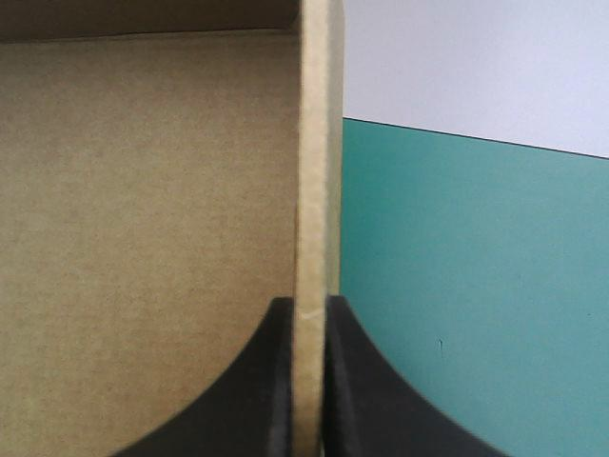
the point at (467, 236) range from camera ... 42.8cm.
measured depth of the point at (241, 48) ... 17.6cm.
estimated 3D distance, the point at (467, 236) to the point at (579, 81) ... 20.6cm.
depth of the point at (558, 203) ... 42.2cm.
the point at (216, 69) depth (from camera) ... 17.7cm.
